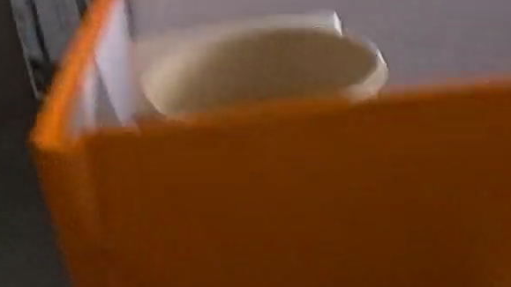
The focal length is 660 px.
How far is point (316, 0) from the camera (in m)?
0.34
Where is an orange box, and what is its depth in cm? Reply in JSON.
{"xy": [276, 231], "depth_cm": 18.6}
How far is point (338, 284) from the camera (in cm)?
20.2
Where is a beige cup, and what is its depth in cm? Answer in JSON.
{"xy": [247, 64], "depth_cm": 22.5}
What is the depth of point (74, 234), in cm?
17.6
